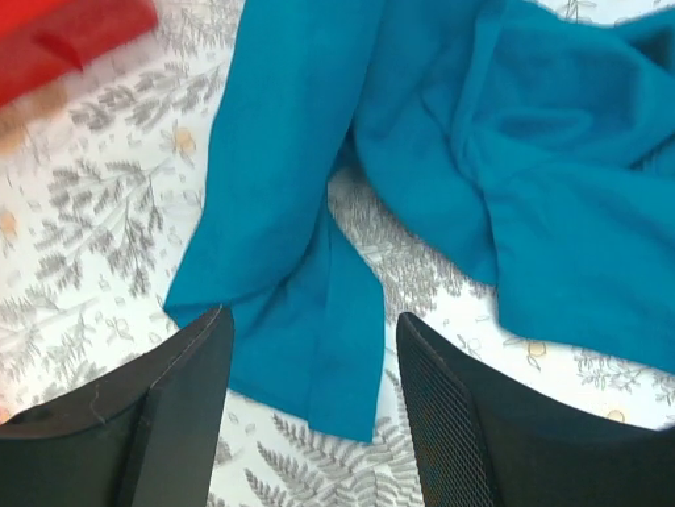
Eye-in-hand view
the teal cloth at (566, 157) left or right of hand	right
the teal cloth at (566, 157) camera range	9.8 in
